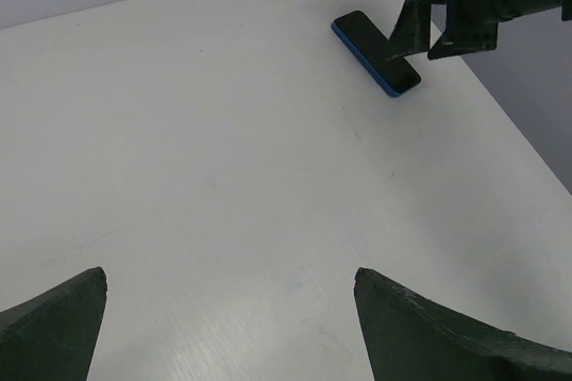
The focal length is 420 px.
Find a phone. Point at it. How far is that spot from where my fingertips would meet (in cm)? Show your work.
Where the fingertips would meet: pixel (230, 278), depth: about 14.9 cm
Phone: pixel (396, 75), depth: about 59.4 cm
Ahead = object depth - fingertip depth = 59.4 - 14.9 = 44.5 cm
Right of the fingertips: about 23.3 cm
Down from the fingertips: about -23.9 cm
Total distance = sqrt(ahead^2 + right^2 + down^2) = sqrt(44.5^2 + 23.3^2 + (-23.9)^2) = 55.6 cm
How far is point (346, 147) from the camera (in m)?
0.529
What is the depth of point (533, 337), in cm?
51.7
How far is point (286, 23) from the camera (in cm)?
57.5
